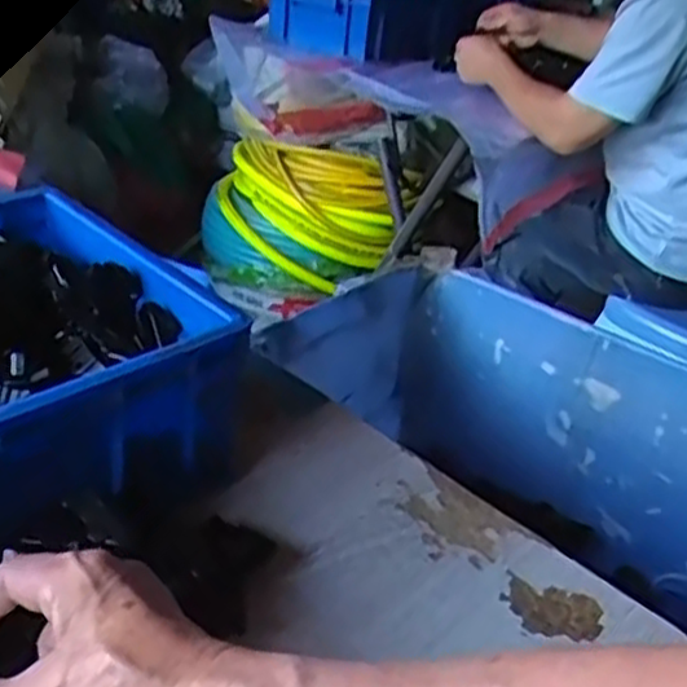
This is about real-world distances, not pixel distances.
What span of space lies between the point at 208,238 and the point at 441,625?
64.59 inches

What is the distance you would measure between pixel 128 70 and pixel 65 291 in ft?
5.756

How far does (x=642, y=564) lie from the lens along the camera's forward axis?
39.42 inches

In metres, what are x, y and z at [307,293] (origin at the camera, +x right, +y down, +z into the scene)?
(-0.082, -0.114, 2.010)

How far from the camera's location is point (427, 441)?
3.604ft

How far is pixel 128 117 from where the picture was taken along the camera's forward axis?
222.4 cm

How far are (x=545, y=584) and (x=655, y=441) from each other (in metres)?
0.422

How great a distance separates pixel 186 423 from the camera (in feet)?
1.791

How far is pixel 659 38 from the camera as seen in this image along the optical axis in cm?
110.0

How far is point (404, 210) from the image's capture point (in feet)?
5.992

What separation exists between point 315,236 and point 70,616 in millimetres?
1575

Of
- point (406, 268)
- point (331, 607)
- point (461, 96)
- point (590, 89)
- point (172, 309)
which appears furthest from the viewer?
point (461, 96)

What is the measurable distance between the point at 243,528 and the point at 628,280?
105.5cm

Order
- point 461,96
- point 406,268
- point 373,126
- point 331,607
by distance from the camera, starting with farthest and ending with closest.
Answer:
point 373,126
point 461,96
point 406,268
point 331,607

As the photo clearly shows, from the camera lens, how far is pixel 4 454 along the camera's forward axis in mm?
453

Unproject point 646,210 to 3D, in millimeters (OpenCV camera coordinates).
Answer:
(446, -197, 1326)

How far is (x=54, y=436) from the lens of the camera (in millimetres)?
469

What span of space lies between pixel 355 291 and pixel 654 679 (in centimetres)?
69.3

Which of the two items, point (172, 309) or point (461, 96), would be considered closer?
point (172, 309)

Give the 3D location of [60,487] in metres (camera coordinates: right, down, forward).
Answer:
(-0.153, 0.078, 0.481)

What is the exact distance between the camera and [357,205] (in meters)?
1.908

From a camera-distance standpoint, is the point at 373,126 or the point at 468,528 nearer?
the point at 468,528

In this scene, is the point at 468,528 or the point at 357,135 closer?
the point at 468,528
